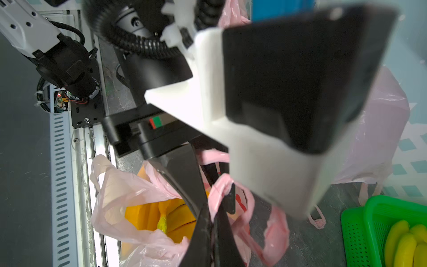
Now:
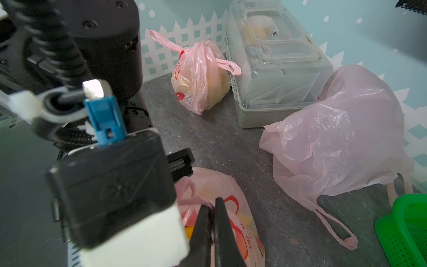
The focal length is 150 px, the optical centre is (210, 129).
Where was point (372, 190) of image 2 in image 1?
[347, 185]
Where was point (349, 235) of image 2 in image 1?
[320, 218]
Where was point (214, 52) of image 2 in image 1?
[240, 7]
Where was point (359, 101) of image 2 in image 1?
[379, 104]
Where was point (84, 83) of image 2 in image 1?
moved
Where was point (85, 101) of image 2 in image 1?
moved
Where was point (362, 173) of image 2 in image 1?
[354, 171]
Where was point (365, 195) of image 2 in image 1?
[341, 188]
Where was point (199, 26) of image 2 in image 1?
out of view
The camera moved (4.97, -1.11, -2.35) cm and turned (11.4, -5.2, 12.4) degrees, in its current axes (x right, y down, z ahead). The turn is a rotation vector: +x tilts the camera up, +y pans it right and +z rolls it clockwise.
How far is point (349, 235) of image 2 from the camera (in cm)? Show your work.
Match in image 1: (320, 218)
Lens distortion: small, but non-square pixels can throw off triangulation
Depth by eye ≈ 35.0 cm
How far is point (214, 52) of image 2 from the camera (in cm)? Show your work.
Match in image 1: (240, 7)
Lens distortion: small, but non-square pixels can throw off triangulation
Depth by eye ≈ 49.1 cm
